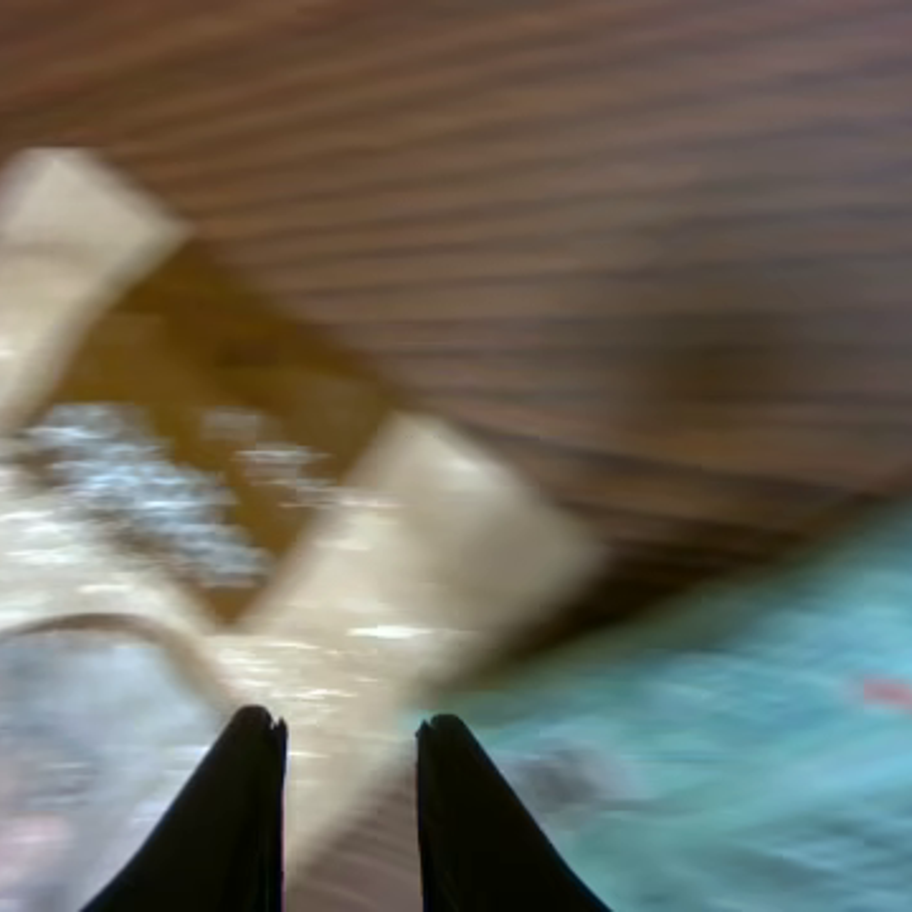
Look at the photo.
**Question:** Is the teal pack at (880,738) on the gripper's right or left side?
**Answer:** right

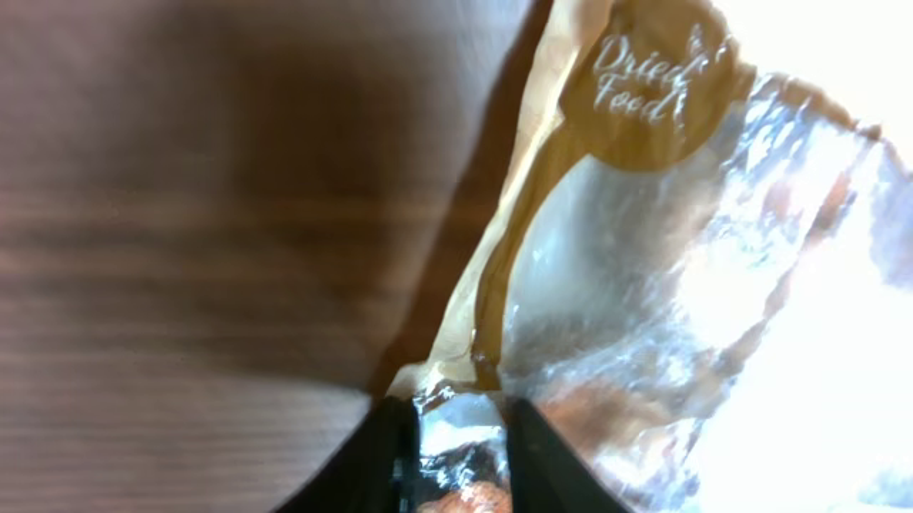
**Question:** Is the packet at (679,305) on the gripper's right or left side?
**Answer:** right

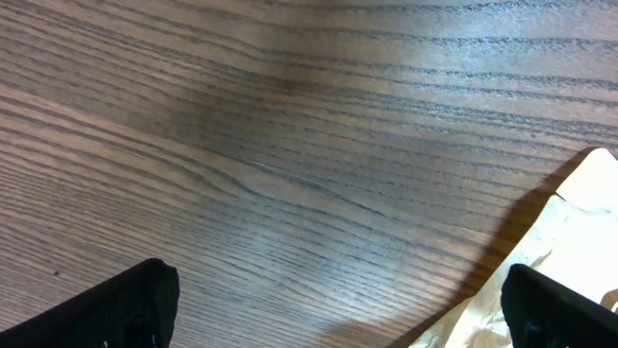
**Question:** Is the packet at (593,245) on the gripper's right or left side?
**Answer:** right

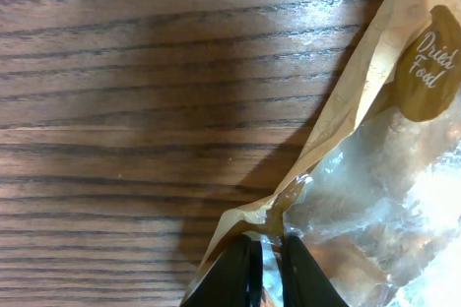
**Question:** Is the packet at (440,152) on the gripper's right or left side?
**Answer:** right

